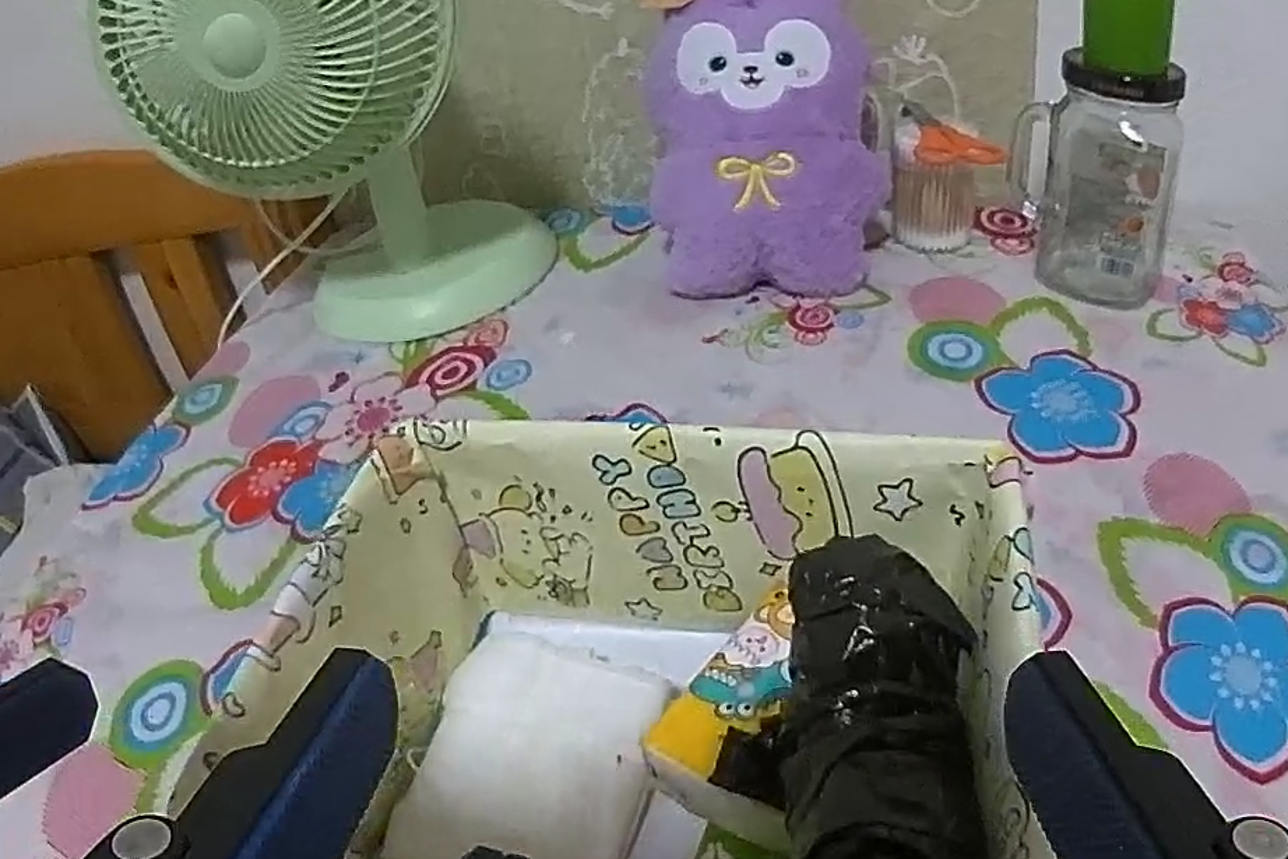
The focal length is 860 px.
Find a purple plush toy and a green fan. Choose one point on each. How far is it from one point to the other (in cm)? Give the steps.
Purple plush toy: at (763, 130), depth ≈ 46.4 cm
Green fan: at (288, 32), depth ≈ 35.3 cm
Gap in the image plane ≈ 23.7 cm
Depth gap = 46.4 - 35.3 = 11.1 cm
Straight-line distance = √(gap in the image plane² + depth gap²) = √(23.7² + 11.1²) = 26.2 cm
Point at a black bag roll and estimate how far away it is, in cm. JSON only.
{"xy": [882, 731], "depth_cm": 18.2}
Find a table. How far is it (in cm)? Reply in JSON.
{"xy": [1196, 479], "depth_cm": 34.7}
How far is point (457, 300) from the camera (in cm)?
51.3
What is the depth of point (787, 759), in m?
0.192
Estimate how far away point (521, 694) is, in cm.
26.0
